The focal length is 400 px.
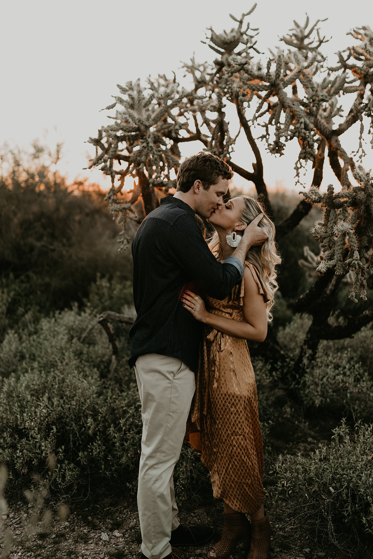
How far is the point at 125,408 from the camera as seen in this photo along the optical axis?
3.67 metres

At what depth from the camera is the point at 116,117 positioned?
374 cm

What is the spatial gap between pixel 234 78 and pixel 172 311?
2.77 meters

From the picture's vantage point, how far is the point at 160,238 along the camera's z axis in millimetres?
2191

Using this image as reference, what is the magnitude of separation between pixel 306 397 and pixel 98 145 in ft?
11.1

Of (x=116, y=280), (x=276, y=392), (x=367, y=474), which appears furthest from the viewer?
(x=116, y=280)

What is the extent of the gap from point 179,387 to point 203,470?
1.43 metres

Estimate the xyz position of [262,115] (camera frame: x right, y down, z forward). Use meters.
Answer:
(0.70, -1.51, 3.64)

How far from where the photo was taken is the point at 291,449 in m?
3.73

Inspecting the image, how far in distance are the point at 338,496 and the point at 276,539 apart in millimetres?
530

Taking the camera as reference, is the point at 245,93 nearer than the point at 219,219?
No

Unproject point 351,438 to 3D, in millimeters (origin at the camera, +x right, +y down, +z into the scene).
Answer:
(1540, 1479, 3688)

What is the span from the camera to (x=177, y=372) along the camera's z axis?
7.53 ft

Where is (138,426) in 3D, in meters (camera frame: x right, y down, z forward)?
(-0.44, 1.36, 3.67)

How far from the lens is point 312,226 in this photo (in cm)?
999

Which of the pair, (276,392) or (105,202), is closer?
(276,392)

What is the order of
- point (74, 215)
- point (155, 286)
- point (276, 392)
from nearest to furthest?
point (155, 286), point (276, 392), point (74, 215)

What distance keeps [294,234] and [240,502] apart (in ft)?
24.2

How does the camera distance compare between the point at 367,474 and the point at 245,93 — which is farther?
the point at 245,93

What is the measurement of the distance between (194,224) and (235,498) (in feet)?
5.47

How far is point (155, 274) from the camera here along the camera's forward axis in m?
2.25

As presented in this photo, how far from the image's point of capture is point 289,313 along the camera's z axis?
691 cm

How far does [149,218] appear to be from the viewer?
7.52 ft
